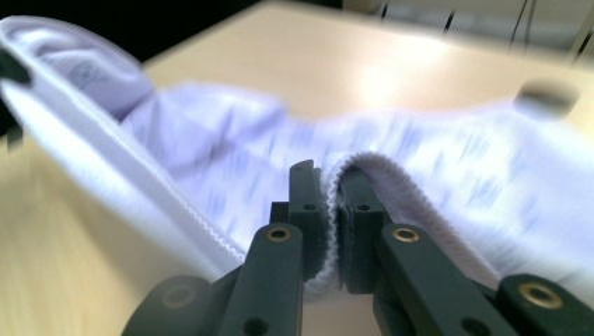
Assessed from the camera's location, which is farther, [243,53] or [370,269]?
[243,53]

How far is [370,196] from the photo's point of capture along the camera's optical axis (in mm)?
84

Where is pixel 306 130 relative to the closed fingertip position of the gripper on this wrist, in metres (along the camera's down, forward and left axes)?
(-0.045, 0.207, -0.001)

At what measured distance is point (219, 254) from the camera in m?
0.128

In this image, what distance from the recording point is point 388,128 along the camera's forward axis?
30.7cm

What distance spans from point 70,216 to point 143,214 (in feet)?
0.739

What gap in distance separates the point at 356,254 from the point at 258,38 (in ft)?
1.702

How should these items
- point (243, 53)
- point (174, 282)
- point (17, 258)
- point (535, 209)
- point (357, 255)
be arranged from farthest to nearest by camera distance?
point (243, 53) > point (17, 258) > point (535, 209) > point (357, 255) > point (174, 282)

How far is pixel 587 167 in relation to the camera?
0.236m

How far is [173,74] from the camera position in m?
0.494

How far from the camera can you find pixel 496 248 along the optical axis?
0.204 metres

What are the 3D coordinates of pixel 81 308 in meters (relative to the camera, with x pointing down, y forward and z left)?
(0.115, 0.246, 0.175)

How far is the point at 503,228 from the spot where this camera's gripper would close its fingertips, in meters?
0.172

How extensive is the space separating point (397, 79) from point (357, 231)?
13.49 inches

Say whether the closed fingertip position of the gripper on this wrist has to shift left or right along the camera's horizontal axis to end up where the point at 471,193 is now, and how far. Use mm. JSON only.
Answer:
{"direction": "right", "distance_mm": 128}

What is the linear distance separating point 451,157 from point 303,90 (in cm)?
20.3

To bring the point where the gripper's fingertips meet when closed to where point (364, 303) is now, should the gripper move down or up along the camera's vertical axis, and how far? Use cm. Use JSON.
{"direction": "down", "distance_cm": 8.8}

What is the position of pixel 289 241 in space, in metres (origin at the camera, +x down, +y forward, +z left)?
(0.016, 0.068, 0.002)

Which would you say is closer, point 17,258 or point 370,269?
point 370,269

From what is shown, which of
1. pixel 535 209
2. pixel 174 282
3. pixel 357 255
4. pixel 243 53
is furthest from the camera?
pixel 243 53

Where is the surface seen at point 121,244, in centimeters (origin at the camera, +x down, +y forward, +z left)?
(7.2, 28.3, 16.4)

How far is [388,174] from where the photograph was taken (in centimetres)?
11.8

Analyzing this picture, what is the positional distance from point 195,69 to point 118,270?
1.111ft

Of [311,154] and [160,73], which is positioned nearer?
[311,154]

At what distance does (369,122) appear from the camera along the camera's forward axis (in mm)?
317

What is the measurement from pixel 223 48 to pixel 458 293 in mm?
550

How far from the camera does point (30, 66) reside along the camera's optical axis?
7.96 inches
